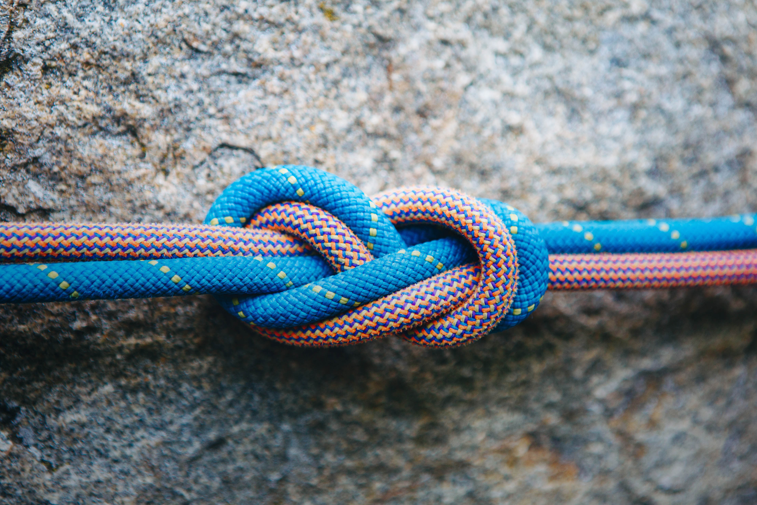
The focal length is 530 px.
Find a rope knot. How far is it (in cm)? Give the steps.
Pixel: (384, 260)
Edge pixels: (206, 220), (545, 281)
Apparent size = sqrt((545 - 206)^2 + (281 - 220)^2) = 344 px
Physical size ≈ 9.2 cm
Depth = focal length * physical size / apparent size = 530 * 9.2 / 344 = 14.2 cm
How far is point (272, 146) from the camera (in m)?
0.160
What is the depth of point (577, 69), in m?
0.180
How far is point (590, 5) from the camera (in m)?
0.181
